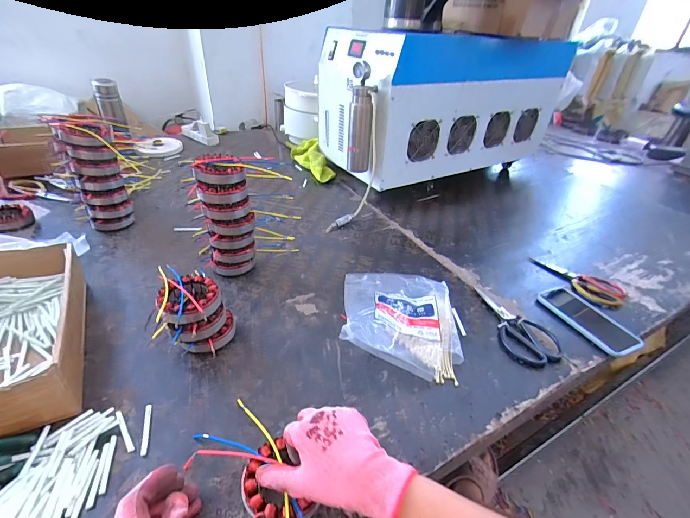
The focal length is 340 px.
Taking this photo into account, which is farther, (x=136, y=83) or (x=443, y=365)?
(x=136, y=83)

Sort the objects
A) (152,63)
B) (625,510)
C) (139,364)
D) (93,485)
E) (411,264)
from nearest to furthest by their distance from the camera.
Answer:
(93,485), (139,364), (411,264), (625,510), (152,63)

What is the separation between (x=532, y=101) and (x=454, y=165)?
0.338 m

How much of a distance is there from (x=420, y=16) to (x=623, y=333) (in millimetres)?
800

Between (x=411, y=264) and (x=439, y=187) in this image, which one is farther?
(x=439, y=187)

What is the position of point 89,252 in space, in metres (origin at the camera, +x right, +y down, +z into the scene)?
(-0.530, -0.013, 0.711)

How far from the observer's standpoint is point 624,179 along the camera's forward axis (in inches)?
58.27

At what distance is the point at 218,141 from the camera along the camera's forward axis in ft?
4.317

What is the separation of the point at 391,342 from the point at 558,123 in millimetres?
1893

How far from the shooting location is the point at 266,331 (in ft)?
1.905

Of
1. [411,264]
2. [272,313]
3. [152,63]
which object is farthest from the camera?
[152,63]

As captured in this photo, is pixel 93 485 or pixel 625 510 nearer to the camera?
pixel 93 485

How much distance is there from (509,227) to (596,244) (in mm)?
206

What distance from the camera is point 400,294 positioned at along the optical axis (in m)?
0.659

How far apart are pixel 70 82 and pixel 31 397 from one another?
172.7 centimetres

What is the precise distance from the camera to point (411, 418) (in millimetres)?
464

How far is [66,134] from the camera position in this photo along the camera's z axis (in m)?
0.671

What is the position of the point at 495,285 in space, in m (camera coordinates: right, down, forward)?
(0.313, 0.056, 0.711)

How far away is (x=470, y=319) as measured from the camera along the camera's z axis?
0.630 metres

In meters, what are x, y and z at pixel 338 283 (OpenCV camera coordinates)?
(-0.013, 0.049, 0.695)

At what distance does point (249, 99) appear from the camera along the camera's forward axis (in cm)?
150.2

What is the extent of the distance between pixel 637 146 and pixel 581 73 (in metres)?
1.012

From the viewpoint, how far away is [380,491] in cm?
27.8
